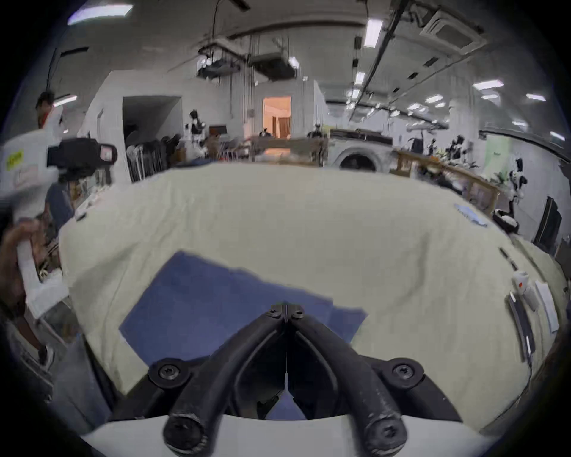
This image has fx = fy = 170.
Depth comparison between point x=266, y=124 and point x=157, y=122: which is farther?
Probably point x=266, y=124.
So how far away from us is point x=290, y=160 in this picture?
It's roughly 2.1 metres from the lens.
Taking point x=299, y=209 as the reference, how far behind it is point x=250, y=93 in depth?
Approximately 4.6 metres.
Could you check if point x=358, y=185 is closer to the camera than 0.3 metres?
no
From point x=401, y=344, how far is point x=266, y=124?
About 7.2 metres apart.
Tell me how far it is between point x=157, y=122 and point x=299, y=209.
Around 6.5 metres, point to point.
